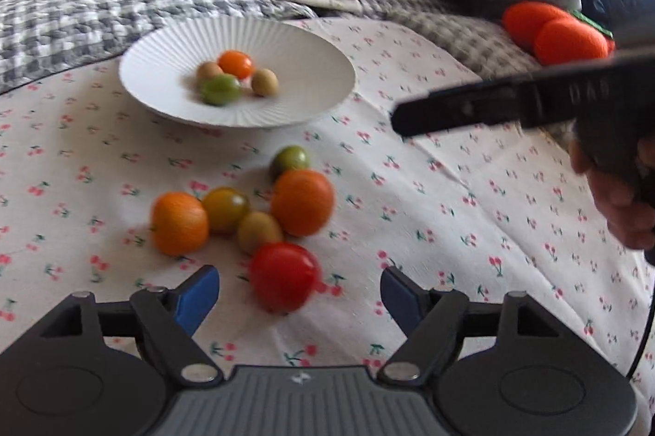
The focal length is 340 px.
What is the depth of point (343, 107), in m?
0.332
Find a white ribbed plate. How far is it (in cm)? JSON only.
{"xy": [316, 75], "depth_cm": 32.1}
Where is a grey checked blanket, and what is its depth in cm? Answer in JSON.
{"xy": [92, 19], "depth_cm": 31.4}
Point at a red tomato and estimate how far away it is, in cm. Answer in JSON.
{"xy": [285, 273], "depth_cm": 17.0}
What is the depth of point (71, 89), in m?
0.283
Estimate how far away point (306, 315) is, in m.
0.183
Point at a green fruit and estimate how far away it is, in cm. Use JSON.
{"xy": [221, 89], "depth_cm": 28.0}
